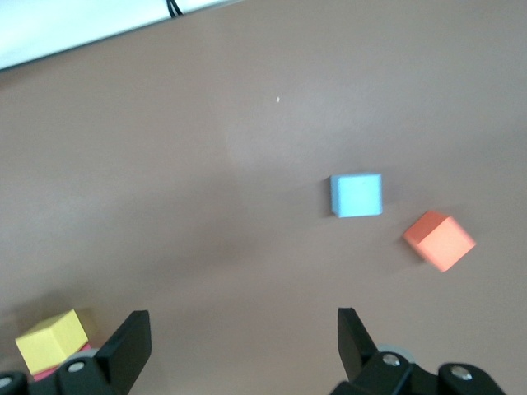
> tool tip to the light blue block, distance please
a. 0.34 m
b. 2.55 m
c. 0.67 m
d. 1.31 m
a
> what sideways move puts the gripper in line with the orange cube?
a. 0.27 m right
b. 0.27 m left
a
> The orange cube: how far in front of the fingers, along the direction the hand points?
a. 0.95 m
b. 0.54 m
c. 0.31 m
c
